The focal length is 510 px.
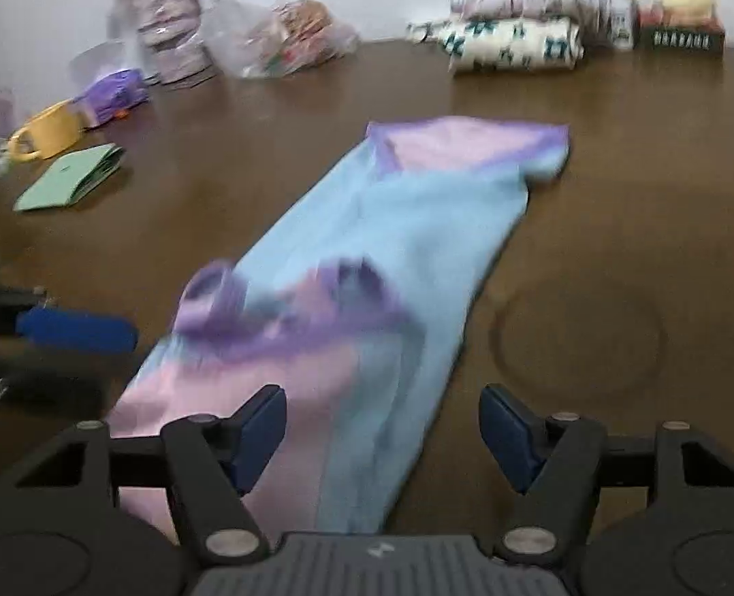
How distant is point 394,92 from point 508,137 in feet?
0.68

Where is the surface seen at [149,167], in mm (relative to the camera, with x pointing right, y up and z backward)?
(-245, 144, -522)

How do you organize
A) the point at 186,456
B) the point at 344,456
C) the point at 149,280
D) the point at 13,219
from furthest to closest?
the point at 13,219, the point at 149,280, the point at 344,456, the point at 186,456

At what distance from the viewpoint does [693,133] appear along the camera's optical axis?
0.32m

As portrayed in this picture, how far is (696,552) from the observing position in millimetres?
46

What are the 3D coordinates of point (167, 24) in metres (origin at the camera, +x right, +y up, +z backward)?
(-0.413, 0.550, -0.869)

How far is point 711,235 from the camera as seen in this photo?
228mm

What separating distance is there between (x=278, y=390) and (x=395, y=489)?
0.06 meters

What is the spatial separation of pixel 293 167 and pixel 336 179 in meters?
0.08

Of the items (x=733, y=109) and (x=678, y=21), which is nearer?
(x=733, y=109)

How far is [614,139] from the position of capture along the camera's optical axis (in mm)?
330

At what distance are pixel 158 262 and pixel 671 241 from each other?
12.93 inches

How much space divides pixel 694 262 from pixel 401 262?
150mm

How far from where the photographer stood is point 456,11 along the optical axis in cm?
48.2

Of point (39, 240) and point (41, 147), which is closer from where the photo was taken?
point (39, 240)

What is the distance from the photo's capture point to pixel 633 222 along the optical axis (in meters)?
0.25

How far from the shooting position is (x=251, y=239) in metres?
0.33

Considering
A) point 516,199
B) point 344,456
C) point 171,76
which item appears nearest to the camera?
point 344,456

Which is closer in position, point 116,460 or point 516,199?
point 116,460

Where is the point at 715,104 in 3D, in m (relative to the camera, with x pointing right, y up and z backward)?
(0.308, 0.168, -0.348)

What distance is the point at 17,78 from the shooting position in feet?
5.21

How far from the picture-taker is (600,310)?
21.2 cm

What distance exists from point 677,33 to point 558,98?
0.23 meters
